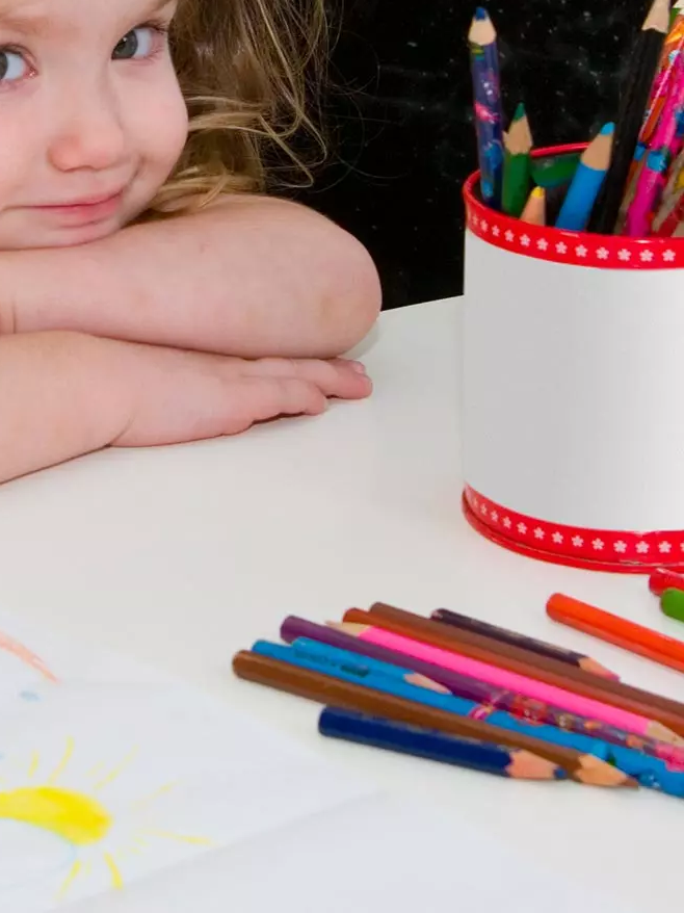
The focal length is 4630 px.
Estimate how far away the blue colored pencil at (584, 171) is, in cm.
141.9
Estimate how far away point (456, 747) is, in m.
1.338
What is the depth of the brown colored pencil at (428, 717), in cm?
135.2
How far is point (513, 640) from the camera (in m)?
1.381
